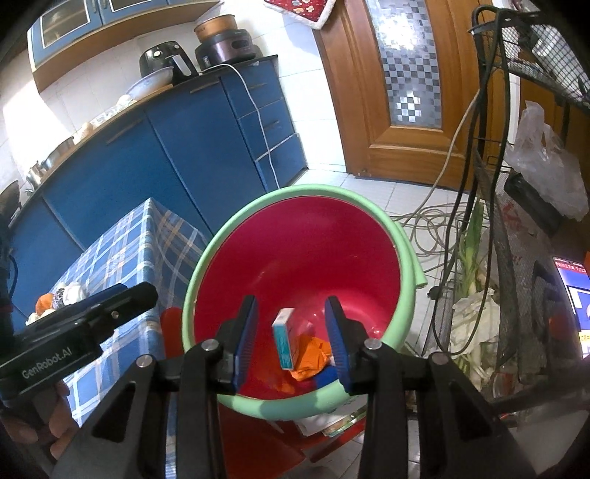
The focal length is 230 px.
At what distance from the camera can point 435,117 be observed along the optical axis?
0.752 metres

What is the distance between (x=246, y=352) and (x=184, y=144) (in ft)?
2.965

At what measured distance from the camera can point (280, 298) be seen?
38.3 cm

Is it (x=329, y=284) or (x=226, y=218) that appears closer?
(x=329, y=284)

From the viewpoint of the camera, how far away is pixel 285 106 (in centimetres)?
113.7

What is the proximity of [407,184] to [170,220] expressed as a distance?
1.124m

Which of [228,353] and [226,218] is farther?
[226,218]

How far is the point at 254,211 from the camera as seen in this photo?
291 mm

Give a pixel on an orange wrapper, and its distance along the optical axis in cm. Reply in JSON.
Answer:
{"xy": [312, 354], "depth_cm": 34.2}

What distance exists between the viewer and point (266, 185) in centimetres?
119.4

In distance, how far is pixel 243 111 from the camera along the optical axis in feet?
3.062

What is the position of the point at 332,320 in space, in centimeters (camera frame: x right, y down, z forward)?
(1.9, 3.5, 9.9)

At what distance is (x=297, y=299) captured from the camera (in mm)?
401

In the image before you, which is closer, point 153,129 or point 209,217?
point 153,129

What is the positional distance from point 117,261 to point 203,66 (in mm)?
1103

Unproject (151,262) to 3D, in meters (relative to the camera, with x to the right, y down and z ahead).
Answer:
(-0.190, 0.025, 0.261)

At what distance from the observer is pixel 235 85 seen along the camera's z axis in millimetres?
841

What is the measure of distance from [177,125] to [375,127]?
2.905ft
